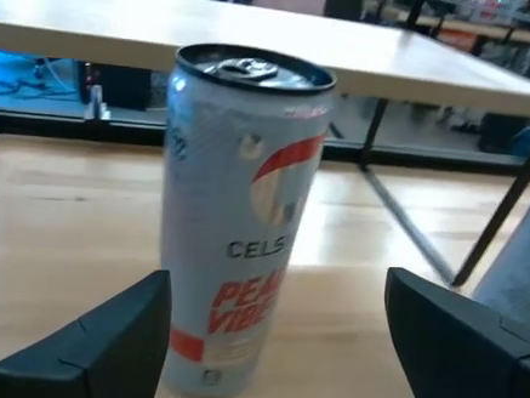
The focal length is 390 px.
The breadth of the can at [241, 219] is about 2.0 inches.
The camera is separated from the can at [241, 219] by 5.2 inches.
